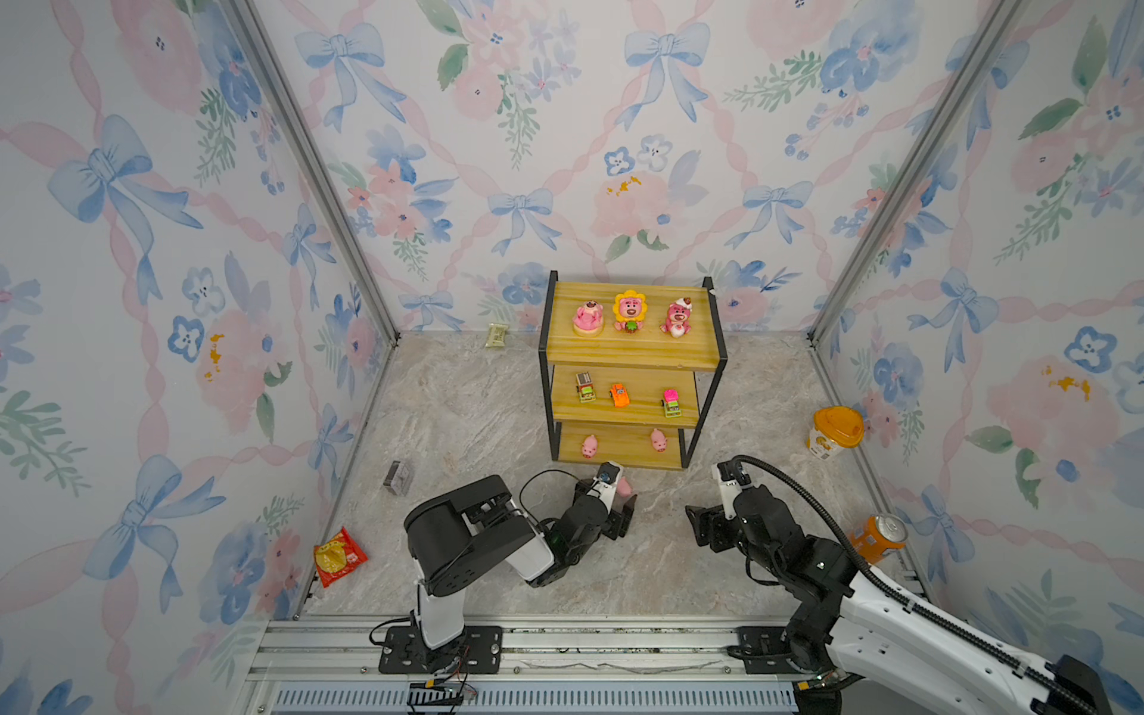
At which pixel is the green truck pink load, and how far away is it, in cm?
(671, 401), 83.7 cm
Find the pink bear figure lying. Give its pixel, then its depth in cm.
(677, 318), 71.6 cm
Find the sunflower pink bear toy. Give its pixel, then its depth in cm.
(630, 307), 72.2 cm
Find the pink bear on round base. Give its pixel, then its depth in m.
(590, 320), 0.728 m
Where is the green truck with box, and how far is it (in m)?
(584, 381), 0.855 m
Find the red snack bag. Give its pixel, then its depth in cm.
(341, 555), 82.2 cm
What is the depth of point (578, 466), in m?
0.981
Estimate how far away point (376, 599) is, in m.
0.813
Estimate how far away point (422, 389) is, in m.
1.109
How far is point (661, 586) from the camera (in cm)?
82.6
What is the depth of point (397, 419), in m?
1.058
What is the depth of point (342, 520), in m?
0.907
